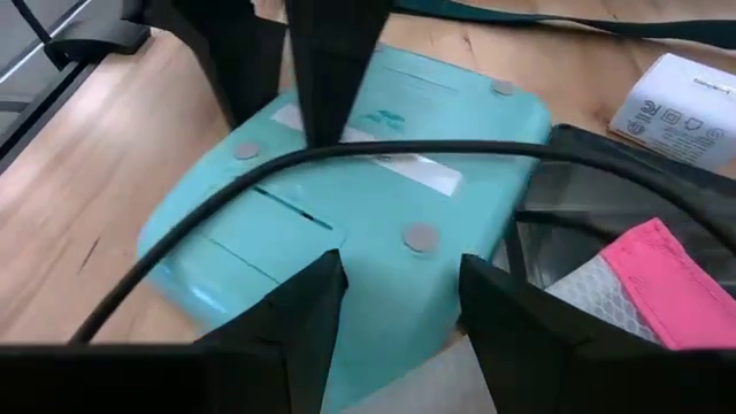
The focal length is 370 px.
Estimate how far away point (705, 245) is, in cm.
12.6
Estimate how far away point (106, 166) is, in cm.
16.2
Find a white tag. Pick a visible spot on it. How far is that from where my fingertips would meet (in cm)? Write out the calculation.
Where the fingertips would meet: at (401, 268), depth ≈ 10.9 cm
White tag: at (679, 98), depth ≈ 14.3 cm
Ahead = object depth - fingertip depth = 14.3 - 10.9 = 3.4 cm
Right of the fingertips ≈ 11.1 cm
Down from the fingertips ≈ -6.0 cm
Distance = sqrt(ahead^2 + right^2 + down^2) = sqrt(3.4^2 + 11.1^2 + (-6.0)^2) = 13.1 cm
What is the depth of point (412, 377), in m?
0.10
